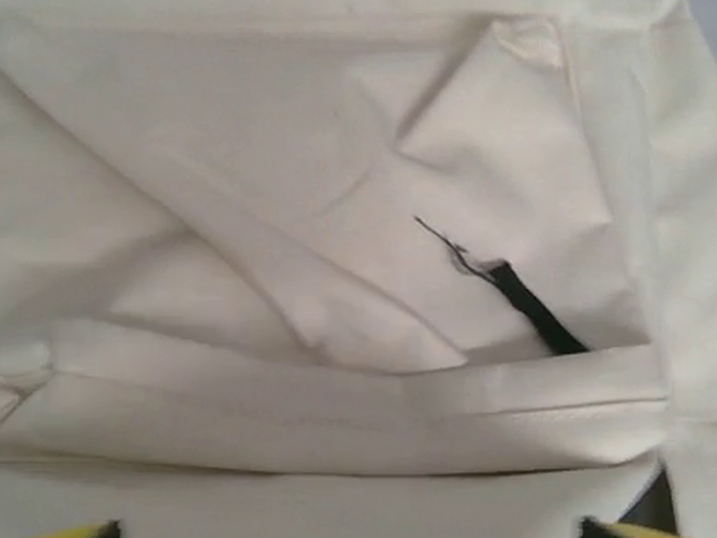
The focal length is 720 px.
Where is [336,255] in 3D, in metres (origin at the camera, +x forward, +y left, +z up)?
(0.278, 0.009, 0.005)

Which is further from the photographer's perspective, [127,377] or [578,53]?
[578,53]

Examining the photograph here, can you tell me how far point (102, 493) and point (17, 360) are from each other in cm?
5.0

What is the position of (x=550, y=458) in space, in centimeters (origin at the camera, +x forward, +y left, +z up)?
(25.2, -6.8, -6.7)

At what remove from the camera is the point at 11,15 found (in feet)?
0.942

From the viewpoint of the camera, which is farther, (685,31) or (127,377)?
(685,31)

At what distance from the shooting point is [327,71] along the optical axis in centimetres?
30.3

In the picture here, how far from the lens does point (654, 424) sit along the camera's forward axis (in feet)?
0.859

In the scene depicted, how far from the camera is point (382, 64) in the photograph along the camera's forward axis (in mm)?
309

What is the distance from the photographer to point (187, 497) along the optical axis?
229 mm

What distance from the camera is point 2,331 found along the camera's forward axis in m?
0.258

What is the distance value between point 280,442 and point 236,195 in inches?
3.83

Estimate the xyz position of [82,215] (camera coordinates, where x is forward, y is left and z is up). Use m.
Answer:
(0.273, 0.107, 0.021)

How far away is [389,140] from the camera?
0.981 ft

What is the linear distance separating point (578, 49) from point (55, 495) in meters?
0.283

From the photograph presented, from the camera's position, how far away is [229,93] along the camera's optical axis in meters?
0.293

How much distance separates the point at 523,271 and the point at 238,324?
0.383ft

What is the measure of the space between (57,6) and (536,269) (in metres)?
0.222

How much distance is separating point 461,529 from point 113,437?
11.7cm

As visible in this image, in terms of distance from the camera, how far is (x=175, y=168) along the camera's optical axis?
279 millimetres
